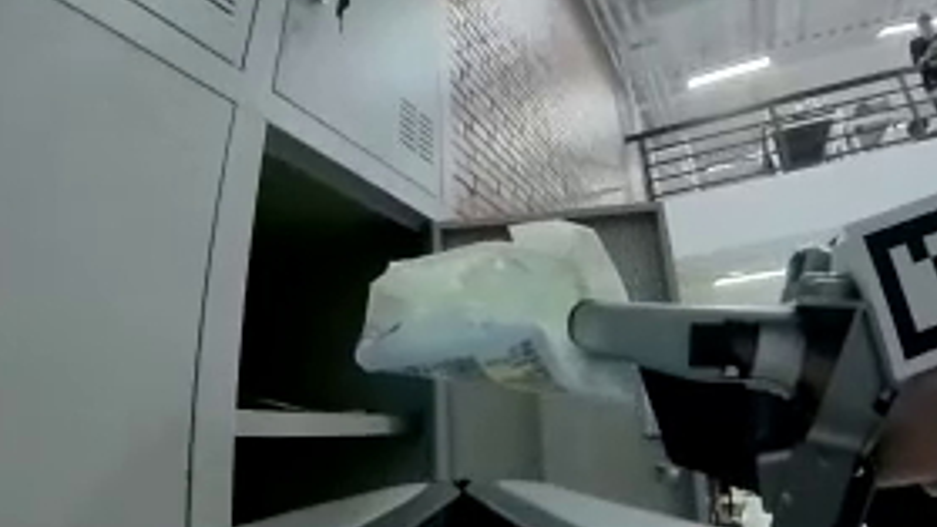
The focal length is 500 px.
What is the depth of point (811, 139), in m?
4.656
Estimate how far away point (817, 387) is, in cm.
17.7
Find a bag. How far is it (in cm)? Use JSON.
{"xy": [478, 310], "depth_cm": 24.7}
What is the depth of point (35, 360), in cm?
19.6
